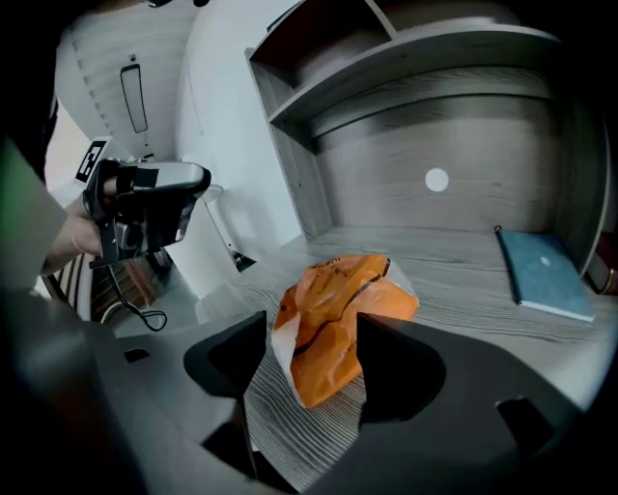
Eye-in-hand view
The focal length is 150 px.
Is point (203, 181) or point (233, 148) the nearer one? Return JSON. -> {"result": "point (203, 181)"}
Is point (385, 195) at less than 20 centimetres from the camera? Return JSON. -> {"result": false}
Depth reading at point (267, 252) (centimeters)? Return JSON. -> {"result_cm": 102.7}
I need the actual distance from point (349, 110) to point (233, 148), not the on-screen one. Answer in centimeters. Return JSON. -> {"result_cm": 70.8}
Not the pixel distance, the real one: how far is point (293, 265) from point (267, 252) (centimeters)? Return JSON. -> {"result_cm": 75.3}
How far from the camera would you say point (349, 110) is (centimeters)? Return JSON. -> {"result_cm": 26.3}
i need the depth for point (390, 157)
Answer in centimeters. Return JSON. -> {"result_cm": 27.6}
Depth estimate for point (293, 265), please. Answer in centimeters. Return JSON. -> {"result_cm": 32.3}
